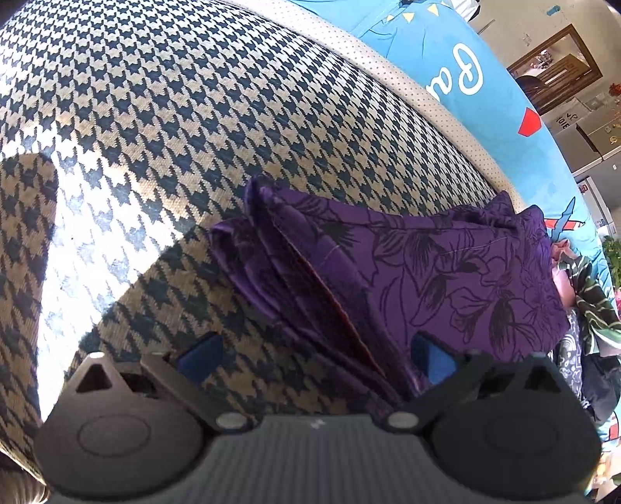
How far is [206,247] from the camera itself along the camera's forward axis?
166mm

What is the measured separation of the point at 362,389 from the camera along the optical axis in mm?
188

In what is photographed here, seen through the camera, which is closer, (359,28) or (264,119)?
(264,119)

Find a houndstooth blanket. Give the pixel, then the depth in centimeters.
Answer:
(193, 116), 18.9 centimeters

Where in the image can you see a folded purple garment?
[427,271]

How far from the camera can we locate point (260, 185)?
7.63 inches

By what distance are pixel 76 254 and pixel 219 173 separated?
110mm

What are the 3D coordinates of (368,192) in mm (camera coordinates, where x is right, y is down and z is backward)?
(48, -71, -268)

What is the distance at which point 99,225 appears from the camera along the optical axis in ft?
0.434

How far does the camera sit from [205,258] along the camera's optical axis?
0.538 ft

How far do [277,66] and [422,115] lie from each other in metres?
0.249

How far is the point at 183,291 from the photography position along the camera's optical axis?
151 millimetres

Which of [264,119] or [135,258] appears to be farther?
[264,119]

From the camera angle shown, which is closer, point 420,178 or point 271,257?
point 271,257

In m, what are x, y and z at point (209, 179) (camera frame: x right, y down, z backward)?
(-0.074, -0.060, -0.181)

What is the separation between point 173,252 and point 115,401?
0.111m

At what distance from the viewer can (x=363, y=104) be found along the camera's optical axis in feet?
1.036

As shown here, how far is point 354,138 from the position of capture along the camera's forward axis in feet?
0.925

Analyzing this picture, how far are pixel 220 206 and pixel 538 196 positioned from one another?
0.636m
